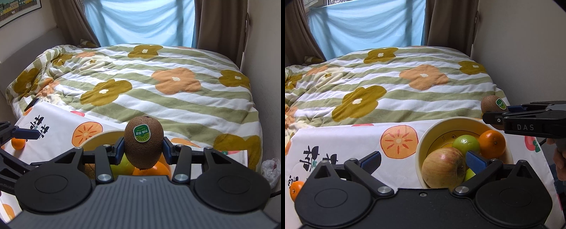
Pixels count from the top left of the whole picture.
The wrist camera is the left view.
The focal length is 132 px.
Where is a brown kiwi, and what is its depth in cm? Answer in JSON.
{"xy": [143, 141], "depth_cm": 12.2}
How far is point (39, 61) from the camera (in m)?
0.81
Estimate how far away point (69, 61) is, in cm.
106.5
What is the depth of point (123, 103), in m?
0.61
